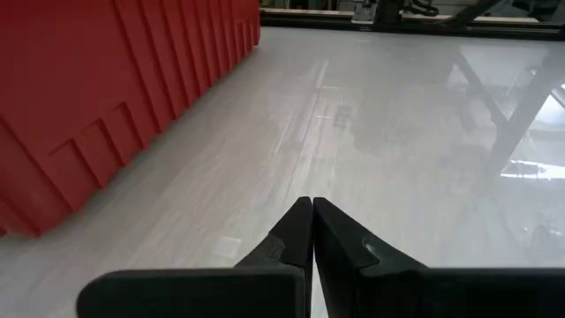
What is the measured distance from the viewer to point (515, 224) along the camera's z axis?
26.3cm

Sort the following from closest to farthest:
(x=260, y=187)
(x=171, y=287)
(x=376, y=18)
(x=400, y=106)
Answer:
(x=171, y=287) < (x=260, y=187) < (x=400, y=106) < (x=376, y=18)

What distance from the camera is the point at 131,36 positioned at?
0.901ft

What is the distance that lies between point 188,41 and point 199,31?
0.03m

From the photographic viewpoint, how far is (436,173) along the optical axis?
316 millimetres

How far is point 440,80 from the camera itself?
0.49 m

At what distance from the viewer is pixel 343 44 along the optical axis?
0.63 meters

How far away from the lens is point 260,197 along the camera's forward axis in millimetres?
296

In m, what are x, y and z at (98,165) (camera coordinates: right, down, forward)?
(-0.184, 0.004, 0.279)

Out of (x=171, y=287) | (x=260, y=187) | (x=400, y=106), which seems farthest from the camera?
(x=400, y=106)

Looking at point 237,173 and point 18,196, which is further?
point 237,173

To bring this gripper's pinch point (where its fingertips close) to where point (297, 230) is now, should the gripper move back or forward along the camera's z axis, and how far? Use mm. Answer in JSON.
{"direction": "back", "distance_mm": 32}

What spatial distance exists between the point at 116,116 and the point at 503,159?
430 millimetres

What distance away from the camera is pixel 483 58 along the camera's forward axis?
1.833 ft

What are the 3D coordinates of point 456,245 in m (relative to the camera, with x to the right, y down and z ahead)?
(0.150, 0.073, 0.248)

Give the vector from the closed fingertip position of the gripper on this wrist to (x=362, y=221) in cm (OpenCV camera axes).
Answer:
(6.2, 3.7, 15.9)

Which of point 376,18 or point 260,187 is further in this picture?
point 376,18

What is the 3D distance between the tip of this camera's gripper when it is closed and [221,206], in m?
0.20

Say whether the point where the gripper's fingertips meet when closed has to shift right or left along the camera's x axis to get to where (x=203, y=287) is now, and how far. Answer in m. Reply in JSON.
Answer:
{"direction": "left", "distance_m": 0.020}

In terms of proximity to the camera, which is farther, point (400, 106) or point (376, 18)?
point (376, 18)

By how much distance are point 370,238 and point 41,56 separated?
0.26 metres

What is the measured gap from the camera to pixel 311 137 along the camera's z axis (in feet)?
1.22

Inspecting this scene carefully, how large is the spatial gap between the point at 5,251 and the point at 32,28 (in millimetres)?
196

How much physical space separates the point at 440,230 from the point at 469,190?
0.227 ft

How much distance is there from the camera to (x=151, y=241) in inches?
10.18

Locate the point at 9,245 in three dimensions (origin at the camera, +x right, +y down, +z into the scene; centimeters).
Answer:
(-25.1, 7.6, 25.8)

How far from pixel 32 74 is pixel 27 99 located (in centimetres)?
1.8
